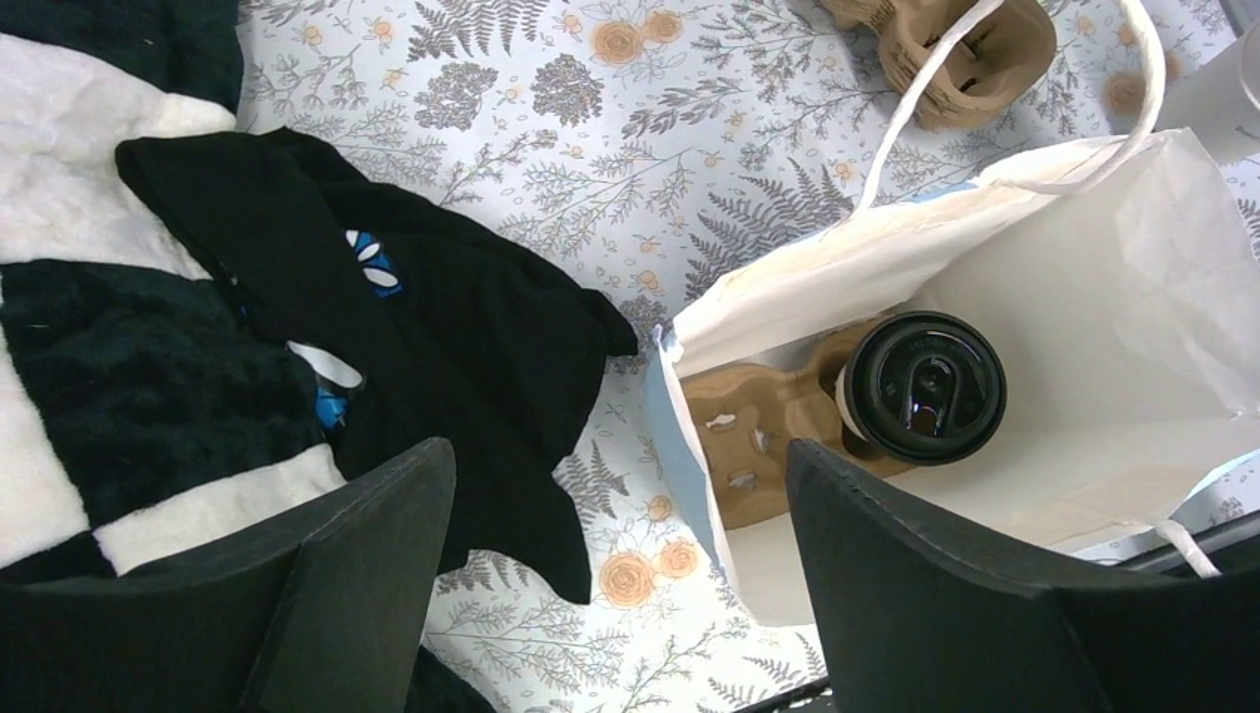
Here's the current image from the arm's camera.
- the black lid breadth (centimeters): 8.7
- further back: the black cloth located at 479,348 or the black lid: black cloth
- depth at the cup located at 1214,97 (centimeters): 43.9
